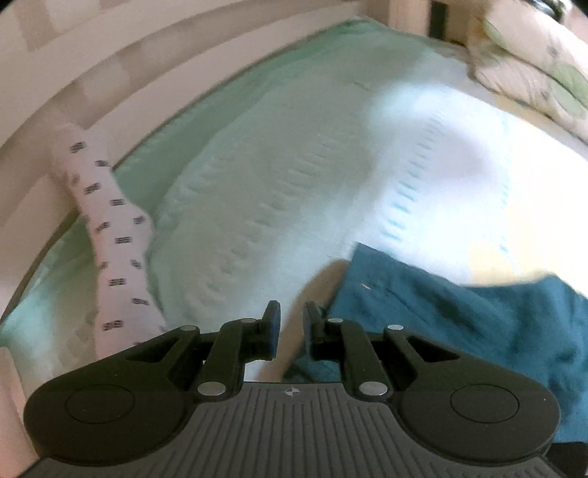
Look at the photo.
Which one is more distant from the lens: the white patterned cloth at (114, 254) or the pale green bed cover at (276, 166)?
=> Seen from the camera, of the white patterned cloth at (114, 254) and the pale green bed cover at (276, 166) the further one is the pale green bed cover.
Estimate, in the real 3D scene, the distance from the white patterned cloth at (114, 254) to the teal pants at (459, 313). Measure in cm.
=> The Euclidean distance from the white patterned cloth at (114, 254) to the teal pants at (459, 313) measures 37.8 cm.
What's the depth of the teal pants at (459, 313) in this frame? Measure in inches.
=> Seen from the camera, the teal pants at (459, 313) lies at a depth of 8.9 in.
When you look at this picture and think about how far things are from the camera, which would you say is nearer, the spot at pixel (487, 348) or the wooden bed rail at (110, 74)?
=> Of the spot at pixel (487, 348) and the wooden bed rail at (110, 74), the shallower in depth is the spot at pixel (487, 348).
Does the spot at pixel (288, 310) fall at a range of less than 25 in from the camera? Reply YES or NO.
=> YES
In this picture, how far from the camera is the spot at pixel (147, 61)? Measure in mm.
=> The spot at pixel (147, 61) sits 337 mm from the camera.
